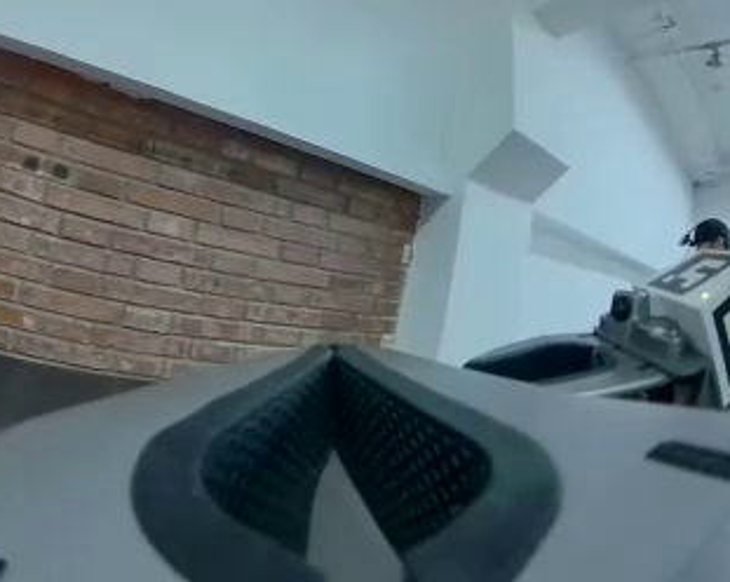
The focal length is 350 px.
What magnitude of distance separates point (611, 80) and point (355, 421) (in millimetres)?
2887

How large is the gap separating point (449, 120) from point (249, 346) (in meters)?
0.934

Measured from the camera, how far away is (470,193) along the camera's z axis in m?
1.093

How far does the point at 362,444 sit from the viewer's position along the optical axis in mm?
110

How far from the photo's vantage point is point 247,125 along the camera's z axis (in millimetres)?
731

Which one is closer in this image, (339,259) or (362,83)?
(362,83)

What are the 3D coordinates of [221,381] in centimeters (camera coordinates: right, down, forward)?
(-3.6, 2.5, 9.2)

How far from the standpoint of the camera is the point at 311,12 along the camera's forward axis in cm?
71.7

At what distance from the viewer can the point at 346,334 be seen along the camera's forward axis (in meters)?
1.153

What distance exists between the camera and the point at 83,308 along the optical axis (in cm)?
70.7

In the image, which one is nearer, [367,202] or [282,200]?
[282,200]

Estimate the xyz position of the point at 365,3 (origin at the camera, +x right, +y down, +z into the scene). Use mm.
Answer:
(20, -820, 800)

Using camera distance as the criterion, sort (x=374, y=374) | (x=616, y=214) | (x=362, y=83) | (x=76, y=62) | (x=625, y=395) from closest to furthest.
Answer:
(x=374, y=374) → (x=625, y=395) → (x=76, y=62) → (x=362, y=83) → (x=616, y=214)

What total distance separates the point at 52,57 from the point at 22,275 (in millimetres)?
497

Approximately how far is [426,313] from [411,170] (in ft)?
1.512

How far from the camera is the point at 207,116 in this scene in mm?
695

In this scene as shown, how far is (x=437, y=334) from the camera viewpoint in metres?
1.140

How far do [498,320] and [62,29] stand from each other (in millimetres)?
1494

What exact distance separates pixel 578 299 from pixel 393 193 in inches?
62.48

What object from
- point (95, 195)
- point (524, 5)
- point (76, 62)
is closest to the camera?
point (76, 62)

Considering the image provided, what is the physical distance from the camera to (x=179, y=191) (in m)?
0.773

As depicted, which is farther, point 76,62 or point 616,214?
point 616,214

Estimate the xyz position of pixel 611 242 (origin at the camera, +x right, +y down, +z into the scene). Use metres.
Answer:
(1.512, -0.204, 2.000)
